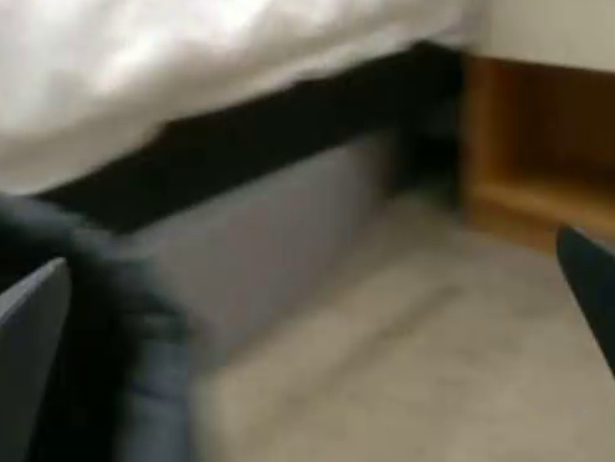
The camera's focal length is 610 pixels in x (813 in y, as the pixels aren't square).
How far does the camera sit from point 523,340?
About 96.7cm.
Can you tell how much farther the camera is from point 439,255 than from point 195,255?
It's 35.2cm deeper.
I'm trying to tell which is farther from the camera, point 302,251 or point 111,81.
Point 302,251 is farther.
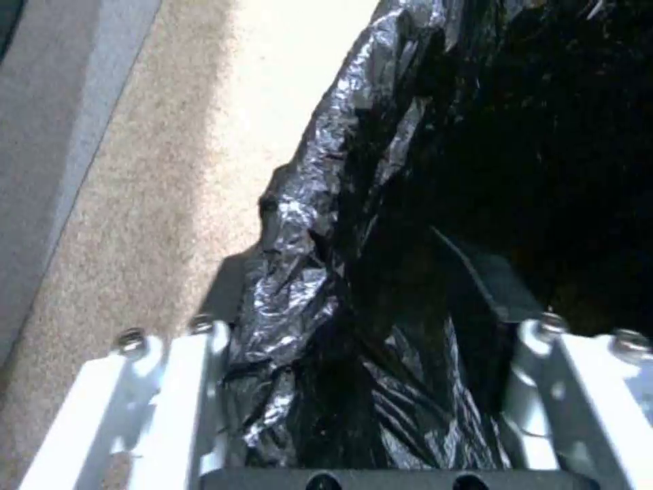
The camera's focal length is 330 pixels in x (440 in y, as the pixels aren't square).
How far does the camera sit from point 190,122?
About 39.5cm.
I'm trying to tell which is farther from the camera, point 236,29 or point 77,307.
Point 236,29 is farther.
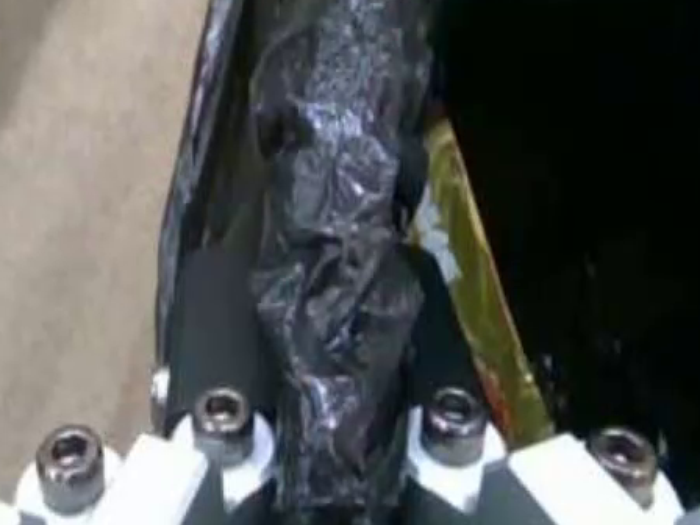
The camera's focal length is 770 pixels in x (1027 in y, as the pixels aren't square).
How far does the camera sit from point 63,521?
About 8.7cm.
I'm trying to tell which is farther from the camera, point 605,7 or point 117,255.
Point 117,255 is farther.
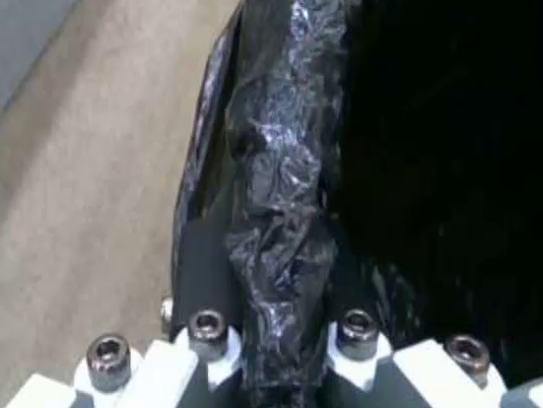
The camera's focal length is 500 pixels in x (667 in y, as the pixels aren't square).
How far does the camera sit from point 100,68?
About 56.8cm.
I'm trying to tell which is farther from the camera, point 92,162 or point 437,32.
Point 92,162 is farther.
